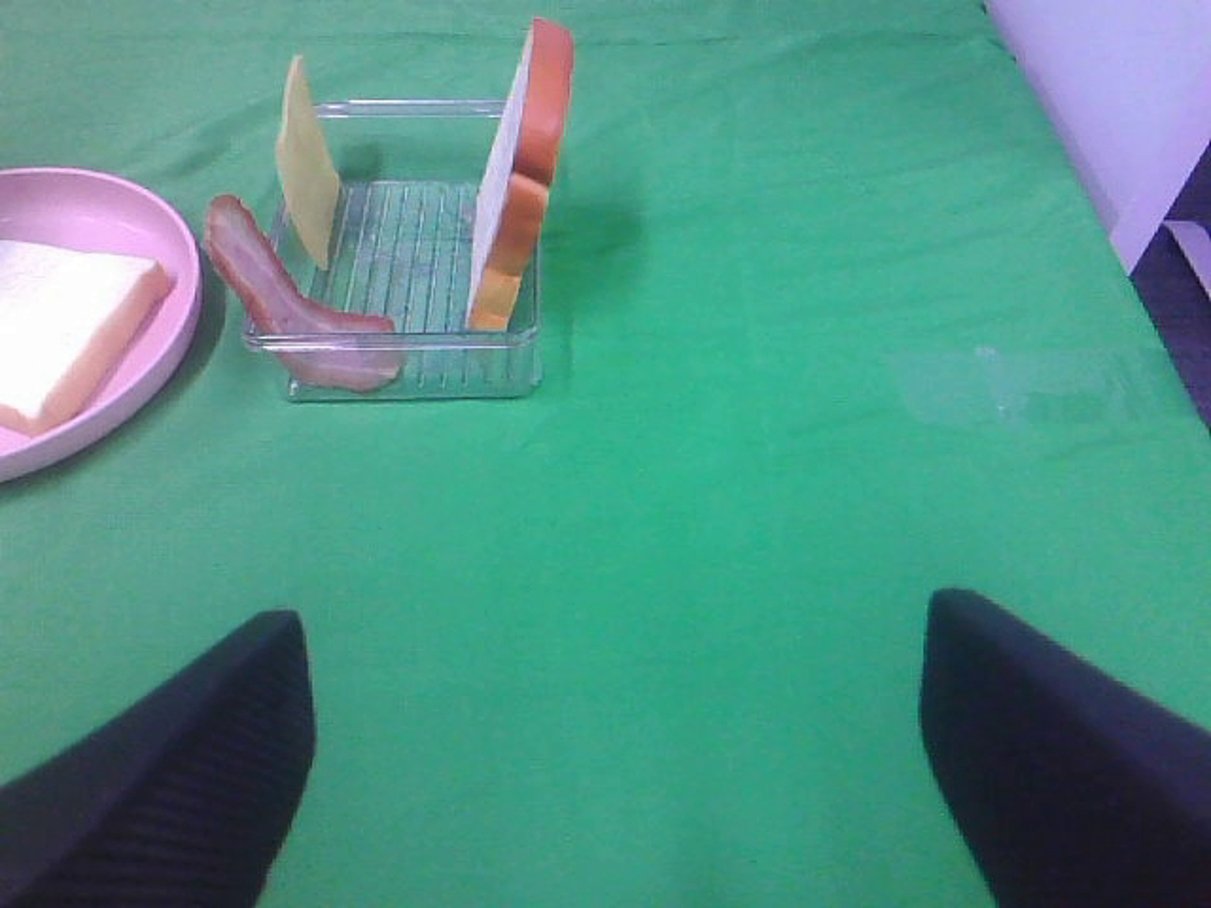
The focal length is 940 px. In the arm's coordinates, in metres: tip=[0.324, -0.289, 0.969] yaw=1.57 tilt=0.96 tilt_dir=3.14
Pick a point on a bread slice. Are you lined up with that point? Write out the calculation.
Bread slice: pixel (515, 188)
Where the gripper would land if lowered vertically: below the picture
Gap right in the picture ~ -0.032 m
Gap up in the picture ~ 0.279 m
Picture right, in the arm's axes = (cos(yaw), sin(yaw)) = (cos(1.57), sin(1.57)) = (0.001, 1.000)
Picture up, in the arm's axes = (-sin(yaw), cos(yaw)) = (-1.000, 0.001)
Move = gap right * picture right + gap up * picture up = -0.032 * (0.001, 1.000) + 0.279 * (-1.000, 0.001) = (-0.279, -0.032) m
Target = tip + move = (0.324, -0.289) + (-0.279, -0.032) = (0.045, -0.321) m
Distance to move = sqrt((-0.279)**2 + (-0.032)**2) = 0.281 m
Lined up (within 0.02 m)? 0.281 >= 0.02, so no
